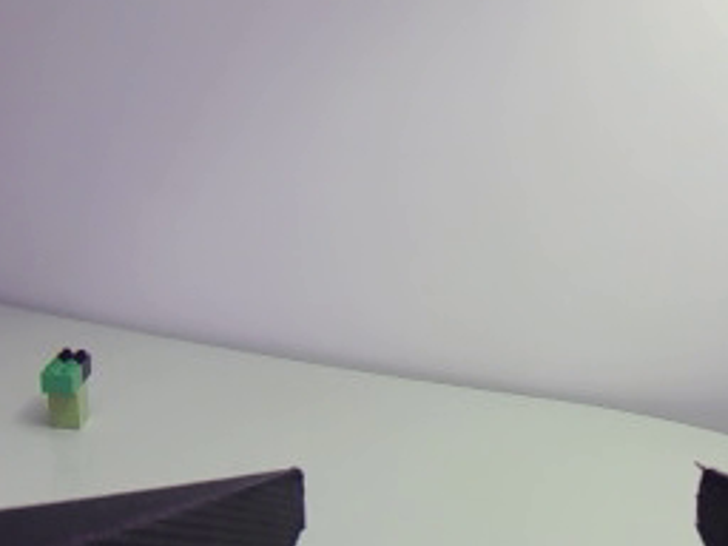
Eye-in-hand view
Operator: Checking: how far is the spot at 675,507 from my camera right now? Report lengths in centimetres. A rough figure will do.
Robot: 48 centimetres
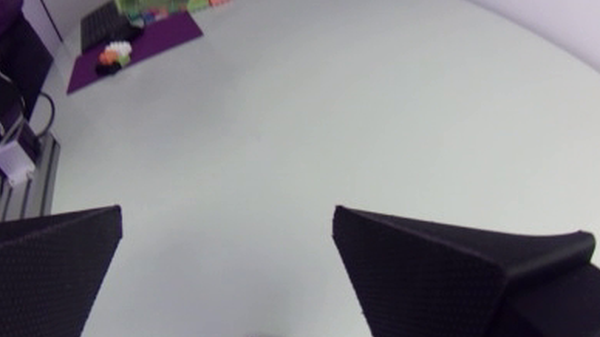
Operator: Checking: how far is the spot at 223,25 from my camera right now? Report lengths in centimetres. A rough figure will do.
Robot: 74 centimetres
